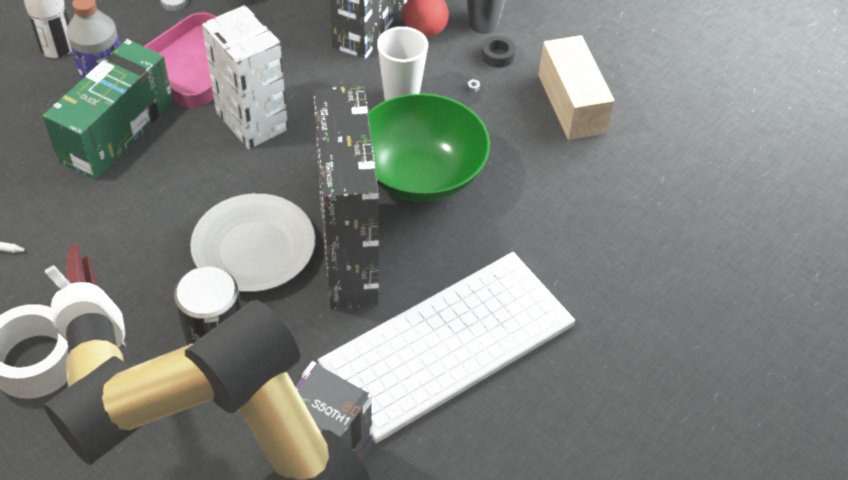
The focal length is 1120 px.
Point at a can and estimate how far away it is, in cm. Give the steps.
Position in the image: (205, 301)
Edges: (178, 310), (238, 295)
Span in the image = sqrt((238 - 178)**2 + (310 - 295)**2) = 62 px
Real span ~ 7.1 cm
Depth = focal length * real span / span in the image = 1120 * 7.1 / 62 = 128.3 cm
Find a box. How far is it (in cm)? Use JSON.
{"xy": [347, 196], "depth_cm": 125.7}
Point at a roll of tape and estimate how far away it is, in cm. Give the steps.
Position in the image: (498, 58)
Edges: (482, 52), (514, 52)
Span in the image = 514 - 482 = 32 px
Real span ~ 4.9 cm
Depth = focal length * real span / span in the image = 1120 * 4.9 / 32 = 171.5 cm
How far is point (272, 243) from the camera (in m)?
1.486
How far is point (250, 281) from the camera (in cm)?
143.9
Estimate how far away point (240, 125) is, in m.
1.570
